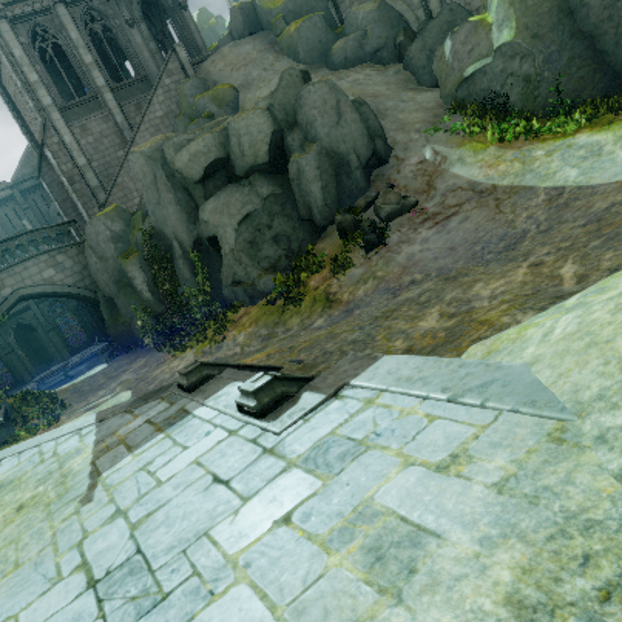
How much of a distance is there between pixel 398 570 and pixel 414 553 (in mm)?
161

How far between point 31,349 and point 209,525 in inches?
1862

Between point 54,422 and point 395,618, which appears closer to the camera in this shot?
point 395,618

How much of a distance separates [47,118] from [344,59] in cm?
1641

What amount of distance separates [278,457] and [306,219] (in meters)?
15.4

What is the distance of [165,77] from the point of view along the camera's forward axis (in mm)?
29149

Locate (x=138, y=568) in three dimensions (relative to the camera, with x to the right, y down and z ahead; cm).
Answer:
(-163, 244, 428)

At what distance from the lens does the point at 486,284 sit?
396 inches

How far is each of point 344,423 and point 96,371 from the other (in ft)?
78.3

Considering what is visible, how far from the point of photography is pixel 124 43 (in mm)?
30573

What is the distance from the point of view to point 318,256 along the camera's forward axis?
1819 cm

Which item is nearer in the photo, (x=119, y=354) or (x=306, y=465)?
(x=306, y=465)

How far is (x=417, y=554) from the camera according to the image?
123 inches

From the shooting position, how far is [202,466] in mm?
5719

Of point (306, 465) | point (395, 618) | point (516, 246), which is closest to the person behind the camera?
point (395, 618)

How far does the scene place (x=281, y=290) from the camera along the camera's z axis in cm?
1789

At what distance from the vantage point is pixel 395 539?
131 inches

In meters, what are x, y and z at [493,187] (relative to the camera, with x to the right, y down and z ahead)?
(5.42, -3.60, 16.06)

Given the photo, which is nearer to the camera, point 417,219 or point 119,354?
point 417,219

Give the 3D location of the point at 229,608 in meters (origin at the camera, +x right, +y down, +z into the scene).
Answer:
(-0.60, 2.18, 3.34)

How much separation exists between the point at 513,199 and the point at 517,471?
1302 centimetres

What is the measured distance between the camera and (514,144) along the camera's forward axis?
17.4 meters

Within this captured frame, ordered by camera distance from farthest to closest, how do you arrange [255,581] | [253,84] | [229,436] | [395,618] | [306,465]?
[253,84] > [229,436] > [306,465] > [255,581] > [395,618]
